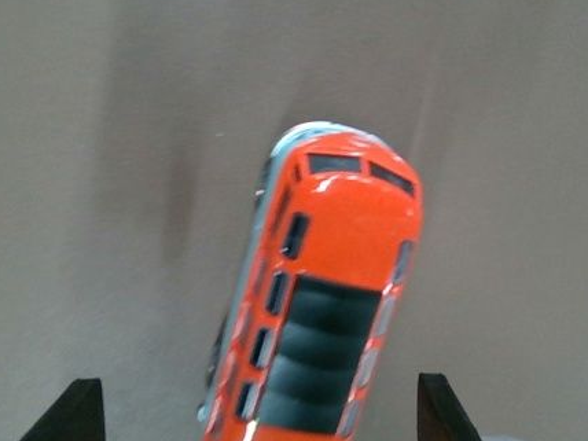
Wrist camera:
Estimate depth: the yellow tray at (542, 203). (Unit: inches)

Not found

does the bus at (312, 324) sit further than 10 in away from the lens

No

